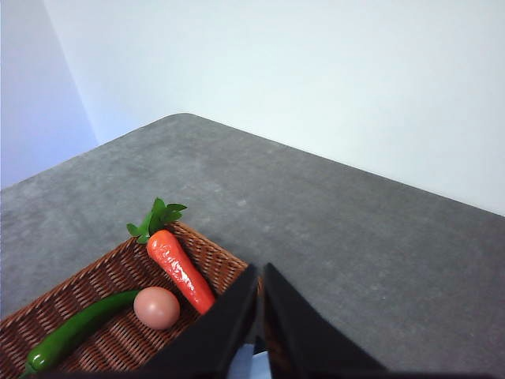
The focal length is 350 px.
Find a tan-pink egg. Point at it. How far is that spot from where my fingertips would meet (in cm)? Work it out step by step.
Where the fingertips would meet: pixel (261, 273), depth ≈ 12.3 cm
Tan-pink egg: pixel (156, 307), depth ≈ 39.9 cm
Ahead = object depth - fingertip depth = 39.9 - 12.3 = 27.6 cm
Right of the fingertips ≈ -11.5 cm
Down from the fingertips ≈ 10.3 cm
Distance = √(ahead² + right² + down²) = √(27.6² + (-11.5)² + 10.3²) = 31.6 cm
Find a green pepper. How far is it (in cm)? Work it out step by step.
Position in the image: (84, 323)
Edges: (68, 319), (84, 339)
Size in pixels = √((84 - 68)² + (339 - 319)²) = 26 px
Actual size ≈ 2.9 cm
Distance = focal length × actual size / size in pixels = 350 × 2.9 / 26 = 39.0 cm
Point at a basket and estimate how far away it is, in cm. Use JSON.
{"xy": [123, 343], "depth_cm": 40.0}
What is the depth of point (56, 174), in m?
0.764
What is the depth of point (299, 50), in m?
0.649
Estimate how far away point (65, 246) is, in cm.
56.7
